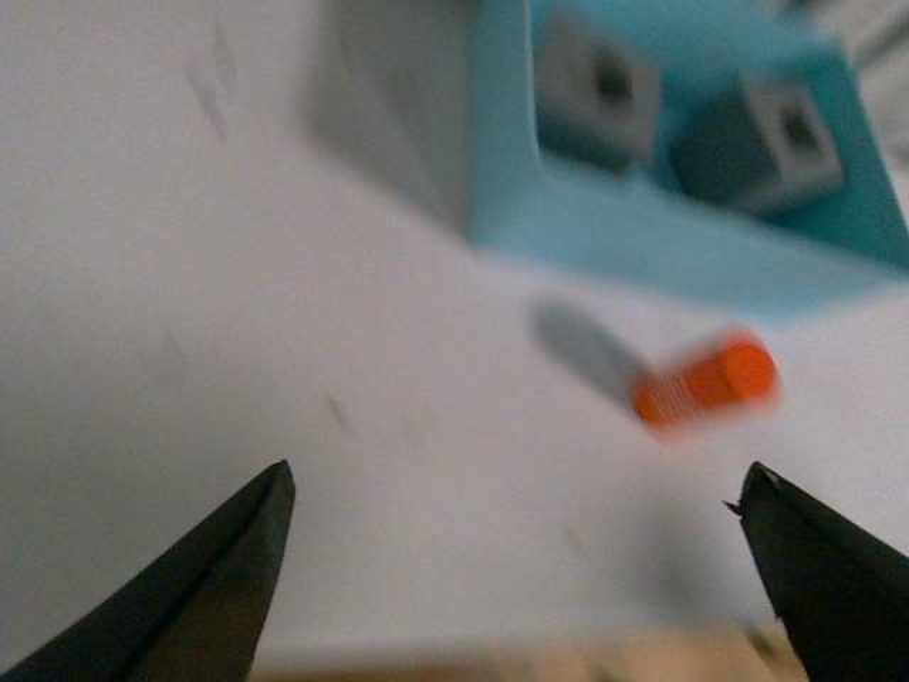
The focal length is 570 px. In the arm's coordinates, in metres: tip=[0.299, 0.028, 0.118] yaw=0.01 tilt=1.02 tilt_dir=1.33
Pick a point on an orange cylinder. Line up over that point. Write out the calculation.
Orange cylinder: pixel (733, 372)
Where the gripper would land: (299, 562)
Gap right in the picture ≈ 0.209 m
Gap up in the picture ≈ 0.102 m
Picture right, in the arm's axes = (cos(yaw), sin(yaw)) = (cos(0.01), sin(0.01)) = (1.000, 0.010)
Picture up, in the arm's axes = (-sin(yaw), cos(yaw)) = (-0.010, 1.000)
Move = gap right × picture right + gap up × picture up = 0.209 × (1.000, 0.010) + 0.102 × (-0.010, 1.000) = (0.208, 0.104) m
Target = tip + move = (0.299, 0.028) + (0.208, 0.104) = (0.507, 0.132) m
Length of the move = √(0.208² + 0.104²) = 0.233 m
Lined up before the move (within 0.02 m)? 0.233 ≥ 0.02, so no
